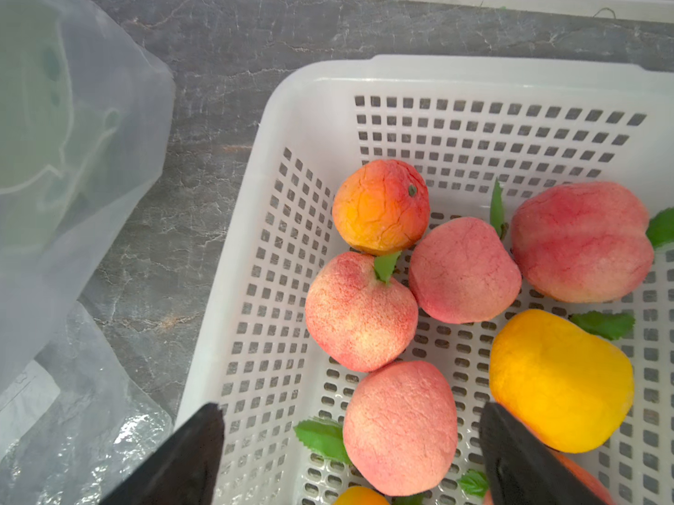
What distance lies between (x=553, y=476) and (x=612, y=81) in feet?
0.596

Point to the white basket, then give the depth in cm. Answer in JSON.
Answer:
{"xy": [430, 74], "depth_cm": 17.7}

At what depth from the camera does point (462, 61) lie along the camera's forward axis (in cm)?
17.3

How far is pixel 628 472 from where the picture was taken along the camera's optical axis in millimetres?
173

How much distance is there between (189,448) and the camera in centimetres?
7.9

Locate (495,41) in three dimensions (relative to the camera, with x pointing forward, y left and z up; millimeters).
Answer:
(290, -153, 189)

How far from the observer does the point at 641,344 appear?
179mm

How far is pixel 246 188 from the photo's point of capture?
183 mm

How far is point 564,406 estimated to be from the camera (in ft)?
0.517

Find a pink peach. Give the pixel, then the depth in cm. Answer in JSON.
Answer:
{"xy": [399, 429], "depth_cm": 16.7}

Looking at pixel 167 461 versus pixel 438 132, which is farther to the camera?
pixel 438 132

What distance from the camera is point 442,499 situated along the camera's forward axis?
0.716ft

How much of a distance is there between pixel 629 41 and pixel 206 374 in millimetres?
416

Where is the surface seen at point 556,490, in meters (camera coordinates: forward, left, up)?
(0.062, -0.045, -0.045)

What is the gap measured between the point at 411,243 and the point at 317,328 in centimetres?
8.6

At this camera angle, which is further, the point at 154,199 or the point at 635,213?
the point at 154,199

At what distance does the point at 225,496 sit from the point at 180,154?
0.293 m

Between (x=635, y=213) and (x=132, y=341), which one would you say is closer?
(x=635, y=213)

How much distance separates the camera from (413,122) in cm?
20.6
